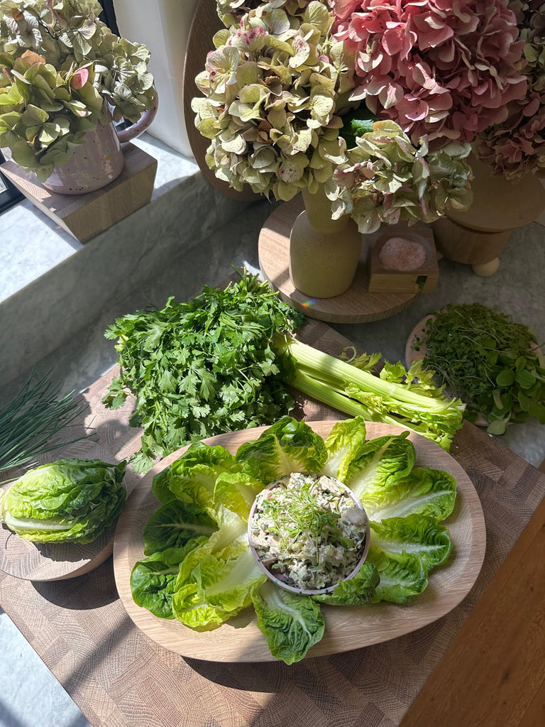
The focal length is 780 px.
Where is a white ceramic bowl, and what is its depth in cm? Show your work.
Position in the image: (282, 581)
Edge pixels: (250, 548), (370, 534)
Size in pixels = √((370 − 250)² + (548 − 534)²) = 121 px
Physical size ≈ 12.9 cm
Distance = focal length × physical size / size in pixels = 780 × 12.9 / 121 = 83.2 cm
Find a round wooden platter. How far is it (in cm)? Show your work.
Position in the image: (337, 618)
Edge pixels: (119, 592), (482, 554)
Size in pixels = √((482 − 119)² + (592 − 554)²) = 365 px
Physical size ≈ 38.5 cm
Distance = focal length × physical size / size in pixels = 780 × 38.5 / 365 = 82.3 cm
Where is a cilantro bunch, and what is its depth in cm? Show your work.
Position in the image: (203, 365)
Edge pixels: (110, 407), (294, 310)
Size in pixels = √((294 − 110)² + (407 − 310)²) = 208 px
Physical size ≈ 26.1 cm
Distance = focal length × physical size / size in pixels = 780 × 26.1 / 208 = 97.9 cm
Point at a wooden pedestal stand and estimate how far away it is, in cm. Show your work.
Position in the image: (321, 307)
Edge pixels: (260, 236), (382, 319)
Size in pixels = √((382 − 260)² + (319 − 236)²) = 148 px
Physical size ≈ 20.6 cm
Distance = focal length × physical size / size in pixels = 780 × 20.6 / 148 = 108.6 cm
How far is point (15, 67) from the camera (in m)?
0.874
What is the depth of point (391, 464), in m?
0.898
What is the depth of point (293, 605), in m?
0.819
